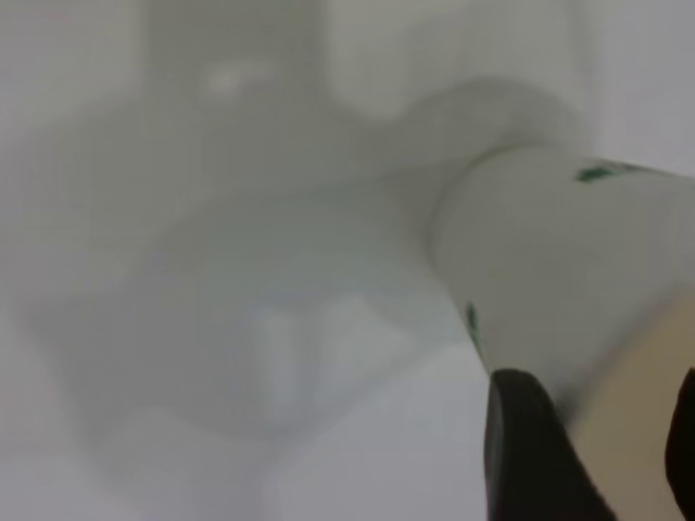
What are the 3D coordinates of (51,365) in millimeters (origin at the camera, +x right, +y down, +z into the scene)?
(-102, 33, 226)

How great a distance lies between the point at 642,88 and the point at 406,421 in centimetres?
15.0

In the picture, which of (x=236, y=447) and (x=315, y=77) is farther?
(x=236, y=447)

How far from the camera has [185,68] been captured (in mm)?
199

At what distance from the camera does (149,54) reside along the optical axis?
19.5 centimetres

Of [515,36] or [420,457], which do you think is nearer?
[515,36]

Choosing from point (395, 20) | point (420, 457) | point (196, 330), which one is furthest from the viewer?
point (420, 457)

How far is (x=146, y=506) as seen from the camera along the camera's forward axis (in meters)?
0.255

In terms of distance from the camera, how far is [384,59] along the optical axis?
21.0 cm

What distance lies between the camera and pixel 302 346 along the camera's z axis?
0.243m

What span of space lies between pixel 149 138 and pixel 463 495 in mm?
194

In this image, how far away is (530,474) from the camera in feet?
0.295

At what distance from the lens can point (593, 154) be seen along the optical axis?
0.238 metres

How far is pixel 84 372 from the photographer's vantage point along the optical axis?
230 millimetres

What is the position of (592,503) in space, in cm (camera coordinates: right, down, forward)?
(2.9, 2.9, 8.3)

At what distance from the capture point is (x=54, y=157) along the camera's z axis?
20.1cm

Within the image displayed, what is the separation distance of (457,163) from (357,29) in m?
0.056

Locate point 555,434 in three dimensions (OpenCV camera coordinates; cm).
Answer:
(3.0, 2.5, 10.0)

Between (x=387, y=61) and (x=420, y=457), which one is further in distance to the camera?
(x=420, y=457)

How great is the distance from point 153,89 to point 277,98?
1.44 inches

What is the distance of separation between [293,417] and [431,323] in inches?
2.50

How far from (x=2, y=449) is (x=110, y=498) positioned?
42 mm

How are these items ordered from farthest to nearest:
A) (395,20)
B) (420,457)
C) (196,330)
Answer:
(420,457) → (196,330) → (395,20)
